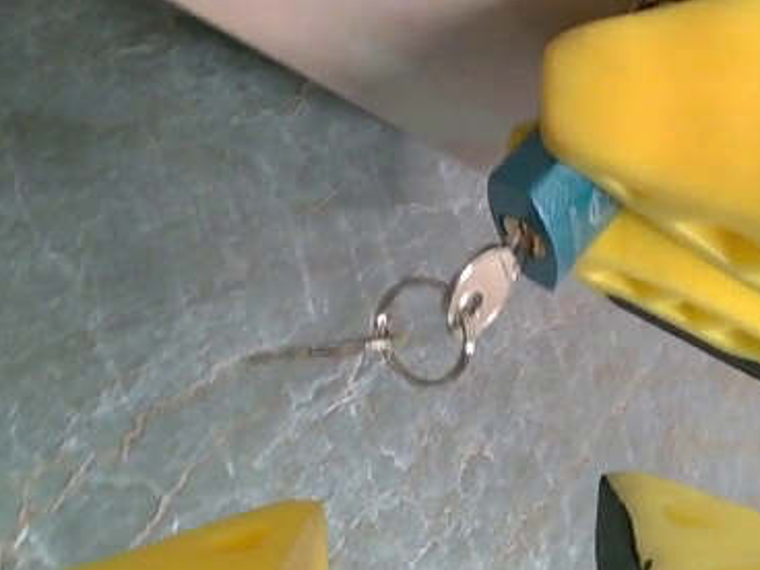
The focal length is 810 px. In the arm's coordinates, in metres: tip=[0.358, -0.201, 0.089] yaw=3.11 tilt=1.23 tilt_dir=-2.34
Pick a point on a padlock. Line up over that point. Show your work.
Padlock: at (544, 211)
Spot straight below the gripper: (39, 509)
Offset right in the image ≈ 0.003 m
Offset up in the image ≈ 0.036 m
Image right, in the arm's axes = (cos(yaw), sin(yaw)) = (cos(3.11), sin(3.11)) = (-1.000, 0.032)
Image up, in the arm's axes = (-sin(yaw), cos(yaw)) = (-0.032, -1.000)
Move = offset right · image right + offset up · image up = 0.003 · (-1.000, 0.032) + 0.036 · (-0.032, -1.000) = (-0.004, -0.036) m
New position = tip + move = (0.358, -0.201) + (-0.004, -0.036) = (0.354, -0.237) m
Distance to move = √((-0.004)² + (-0.036)²) = 0.036 m
Lined up already (within 0.02 m)? 0.036 ≥ 0.02, so no
